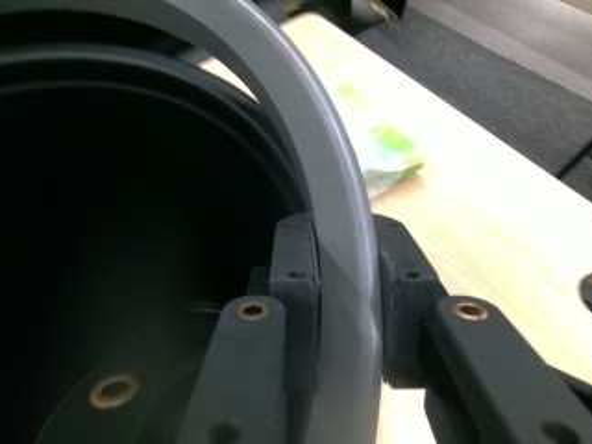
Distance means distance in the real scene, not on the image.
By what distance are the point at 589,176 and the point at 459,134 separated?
3.379 feet

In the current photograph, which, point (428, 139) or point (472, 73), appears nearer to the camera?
point (428, 139)

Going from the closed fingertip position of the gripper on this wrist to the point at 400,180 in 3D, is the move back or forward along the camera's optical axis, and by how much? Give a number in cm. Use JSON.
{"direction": "forward", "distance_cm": 34.3}

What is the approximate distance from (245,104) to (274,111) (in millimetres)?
55

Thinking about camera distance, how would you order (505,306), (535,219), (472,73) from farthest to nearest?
(472,73), (535,219), (505,306)

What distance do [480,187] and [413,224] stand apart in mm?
93

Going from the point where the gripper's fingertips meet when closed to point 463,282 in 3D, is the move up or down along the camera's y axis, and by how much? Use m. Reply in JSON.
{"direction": "down", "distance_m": 0.051}

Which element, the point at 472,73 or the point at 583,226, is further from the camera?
the point at 472,73

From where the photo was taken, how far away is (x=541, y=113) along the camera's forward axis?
138.3 centimetres

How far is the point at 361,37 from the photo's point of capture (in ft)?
5.354

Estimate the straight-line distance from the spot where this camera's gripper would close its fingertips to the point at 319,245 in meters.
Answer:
0.021

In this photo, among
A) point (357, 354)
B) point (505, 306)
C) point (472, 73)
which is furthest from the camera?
point (472, 73)

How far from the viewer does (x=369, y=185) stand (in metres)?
0.441

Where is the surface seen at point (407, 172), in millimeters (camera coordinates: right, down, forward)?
(122, -54, 437)

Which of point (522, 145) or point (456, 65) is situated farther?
point (456, 65)

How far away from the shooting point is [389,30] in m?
1.652

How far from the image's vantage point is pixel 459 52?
5.127 ft

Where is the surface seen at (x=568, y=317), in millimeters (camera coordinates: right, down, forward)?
(253, 88, 366)

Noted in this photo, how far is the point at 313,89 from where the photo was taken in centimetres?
9.8

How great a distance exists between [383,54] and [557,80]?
0.646 metres

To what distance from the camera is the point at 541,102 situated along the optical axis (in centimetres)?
141.0

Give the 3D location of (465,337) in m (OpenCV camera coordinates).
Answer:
(0.027, 0.018, 0.063)

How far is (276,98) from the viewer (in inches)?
3.95

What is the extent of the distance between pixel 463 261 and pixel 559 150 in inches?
45.79

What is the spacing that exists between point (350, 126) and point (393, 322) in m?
0.445

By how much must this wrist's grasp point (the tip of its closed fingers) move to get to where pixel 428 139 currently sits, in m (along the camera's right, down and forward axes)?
(0.150, -0.108, 0.372)

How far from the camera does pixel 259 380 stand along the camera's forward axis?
0.055 m
